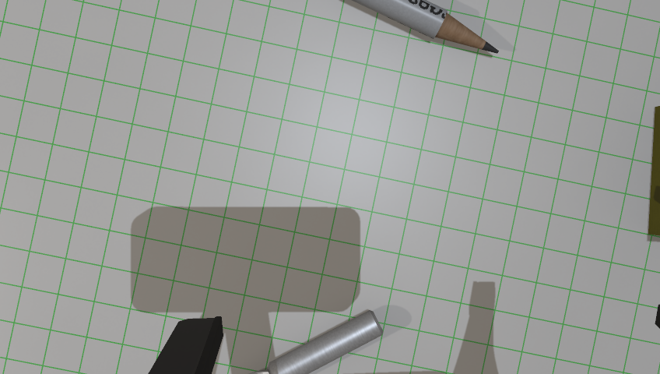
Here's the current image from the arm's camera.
the surface at 387,304 depth from viewpoint	202mm
the surface at 609,342 distance from lens	205mm
measured depth of the surface at 131,318	199mm
the surface at 294,0 range from camera	201mm
